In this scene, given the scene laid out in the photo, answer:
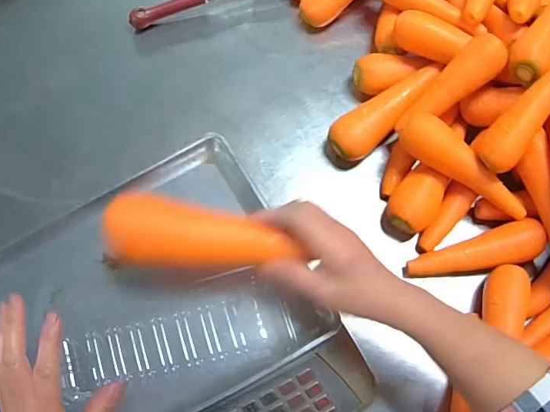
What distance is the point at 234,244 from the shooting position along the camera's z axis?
375 mm

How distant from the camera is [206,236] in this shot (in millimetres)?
371

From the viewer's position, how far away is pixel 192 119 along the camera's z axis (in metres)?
0.637

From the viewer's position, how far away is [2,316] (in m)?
0.302

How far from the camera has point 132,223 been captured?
36.3cm

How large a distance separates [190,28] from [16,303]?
522mm

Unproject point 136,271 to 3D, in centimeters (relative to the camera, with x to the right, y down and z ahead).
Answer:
(-13.8, 6.8, 45.9)

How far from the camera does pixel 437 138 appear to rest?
508mm

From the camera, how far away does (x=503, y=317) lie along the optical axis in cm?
47.4

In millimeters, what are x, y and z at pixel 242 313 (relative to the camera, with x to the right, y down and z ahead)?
(-30, 102, 440)

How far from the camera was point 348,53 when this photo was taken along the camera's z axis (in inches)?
26.33

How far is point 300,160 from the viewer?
608 millimetres

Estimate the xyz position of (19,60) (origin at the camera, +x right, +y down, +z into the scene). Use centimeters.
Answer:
(-43.9, -23.3, 69.3)
